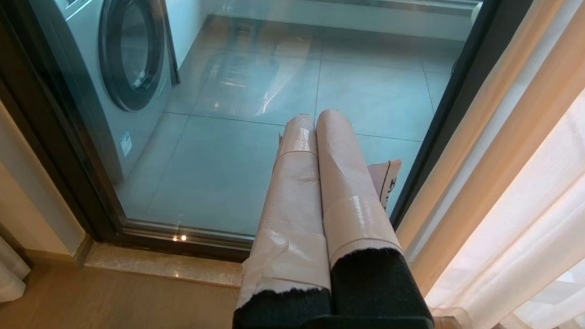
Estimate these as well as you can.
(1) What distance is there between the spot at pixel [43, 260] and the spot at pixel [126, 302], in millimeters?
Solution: 352 millimeters
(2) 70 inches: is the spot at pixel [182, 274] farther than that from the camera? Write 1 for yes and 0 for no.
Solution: 0
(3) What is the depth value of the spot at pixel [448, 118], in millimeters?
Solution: 874 millimeters
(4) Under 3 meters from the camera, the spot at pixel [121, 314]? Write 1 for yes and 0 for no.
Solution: 1
